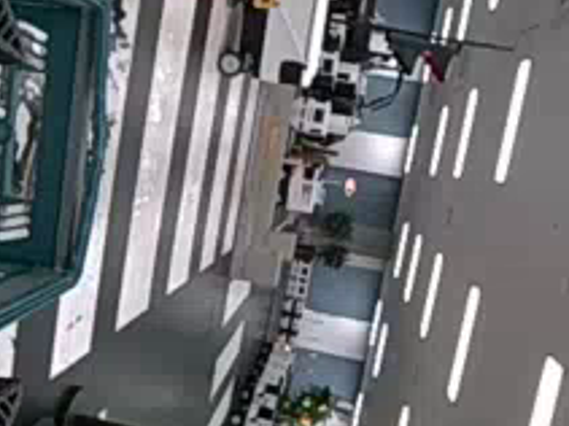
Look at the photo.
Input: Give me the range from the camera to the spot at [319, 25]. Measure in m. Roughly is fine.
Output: Close to 4.25m.
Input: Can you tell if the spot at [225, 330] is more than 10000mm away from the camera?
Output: no
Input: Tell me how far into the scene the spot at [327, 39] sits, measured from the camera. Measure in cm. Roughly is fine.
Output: Roughly 874cm.
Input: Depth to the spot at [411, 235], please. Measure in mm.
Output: Roughly 11705mm from the viewpoint.
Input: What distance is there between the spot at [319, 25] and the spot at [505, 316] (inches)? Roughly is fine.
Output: Roughly 118in.
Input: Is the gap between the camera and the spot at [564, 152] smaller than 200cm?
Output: no
